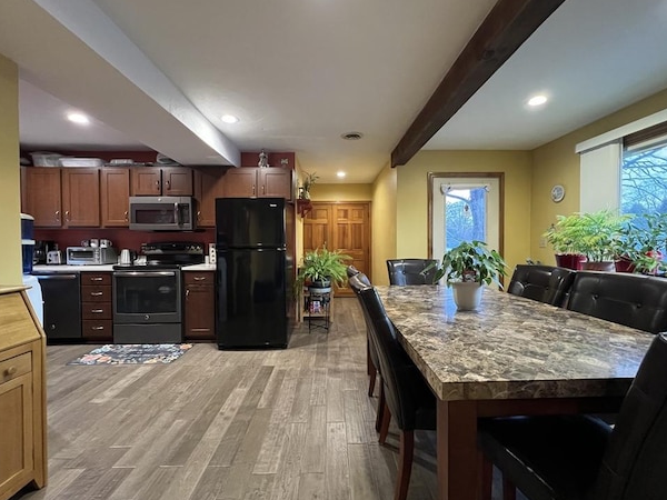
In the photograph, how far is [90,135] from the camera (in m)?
3.63

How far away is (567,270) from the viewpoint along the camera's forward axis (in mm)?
2173

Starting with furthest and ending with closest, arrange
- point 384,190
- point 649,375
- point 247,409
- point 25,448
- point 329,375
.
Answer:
point 384,190, point 329,375, point 247,409, point 25,448, point 649,375

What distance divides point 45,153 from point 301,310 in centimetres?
371

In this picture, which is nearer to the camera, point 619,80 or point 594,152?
point 619,80

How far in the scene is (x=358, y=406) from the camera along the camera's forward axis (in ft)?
7.72

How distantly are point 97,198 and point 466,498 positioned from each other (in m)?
4.65

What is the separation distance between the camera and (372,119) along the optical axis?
3146mm

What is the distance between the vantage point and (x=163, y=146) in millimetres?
3192

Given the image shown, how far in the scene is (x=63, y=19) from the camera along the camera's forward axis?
1.41 m

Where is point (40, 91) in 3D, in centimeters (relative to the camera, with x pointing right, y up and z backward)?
(-227, 123, -257)

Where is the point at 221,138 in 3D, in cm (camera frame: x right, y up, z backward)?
(-118, 118, -350)

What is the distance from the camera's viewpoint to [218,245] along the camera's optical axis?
358 cm

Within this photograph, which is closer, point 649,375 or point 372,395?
point 649,375

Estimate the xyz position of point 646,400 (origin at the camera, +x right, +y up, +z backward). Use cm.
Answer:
(65, -31, -69)

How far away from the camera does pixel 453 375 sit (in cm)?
91

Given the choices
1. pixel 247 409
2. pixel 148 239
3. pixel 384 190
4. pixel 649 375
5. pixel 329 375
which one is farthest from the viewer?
pixel 384 190

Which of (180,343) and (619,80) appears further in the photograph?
(180,343)

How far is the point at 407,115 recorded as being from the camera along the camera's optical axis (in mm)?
3031

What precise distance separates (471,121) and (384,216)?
89.7 inches

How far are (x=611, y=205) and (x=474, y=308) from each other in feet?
7.82

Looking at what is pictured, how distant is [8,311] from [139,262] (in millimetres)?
2761

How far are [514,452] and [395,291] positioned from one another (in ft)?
5.10
